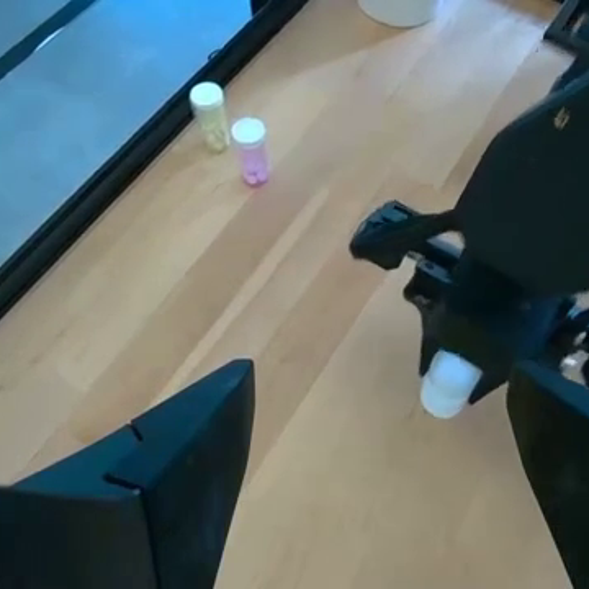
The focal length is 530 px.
Compute the lateral displacement of the white bottle at pixel [450, 378] from the center of the fingertips.
0.064 meters right.
How much farther forward along the gripper's pointing direction is the white bottle at pixel [450, 378] than the fingertips?
0.205 meters.
